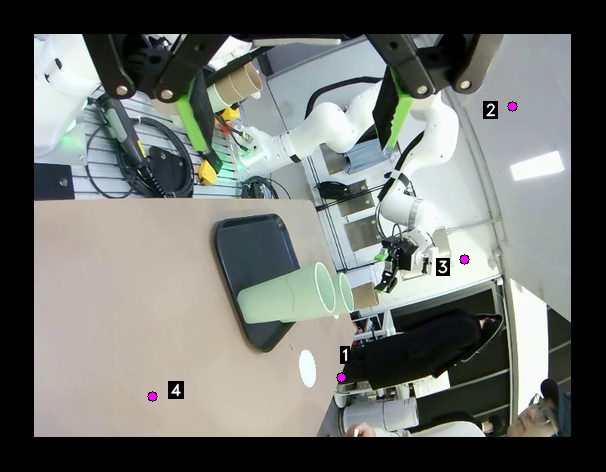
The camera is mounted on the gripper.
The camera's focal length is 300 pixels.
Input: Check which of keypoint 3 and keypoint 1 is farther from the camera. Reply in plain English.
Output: In terms of distance to the camera, between keypoint 3 and keypoint 1 the larger belongs to keypoint 3.
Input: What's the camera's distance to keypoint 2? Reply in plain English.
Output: The camera is separated from keypoint 2 by 2.11 m.
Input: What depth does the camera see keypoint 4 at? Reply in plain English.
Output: Relative to the camera, keypoint 4 sits at a depth of 0.29 m.
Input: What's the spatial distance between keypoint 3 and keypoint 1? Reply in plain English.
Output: A string stretched from keypoint 3 to keypoint 1 would measure 2.53 m.
